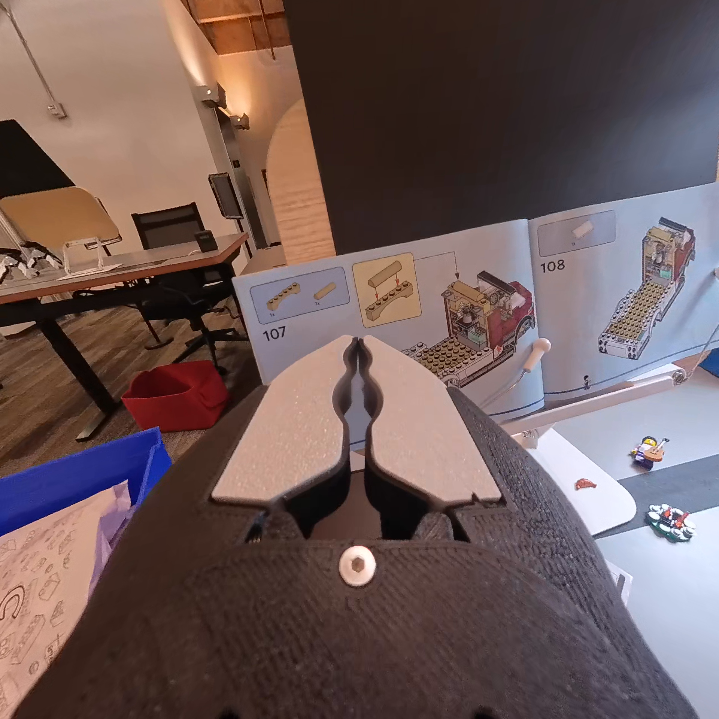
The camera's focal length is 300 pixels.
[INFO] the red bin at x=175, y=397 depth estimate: 153 centimetres
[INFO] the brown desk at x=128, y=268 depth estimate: 133 centimetres
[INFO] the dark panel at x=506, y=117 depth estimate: 18 centimetres
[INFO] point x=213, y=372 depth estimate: 174 centimetres
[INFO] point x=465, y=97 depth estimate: 17 centimetres
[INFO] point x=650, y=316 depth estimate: 22 centimetres
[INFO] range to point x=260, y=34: 483 centimetres
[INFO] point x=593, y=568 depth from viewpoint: 5 centimetres
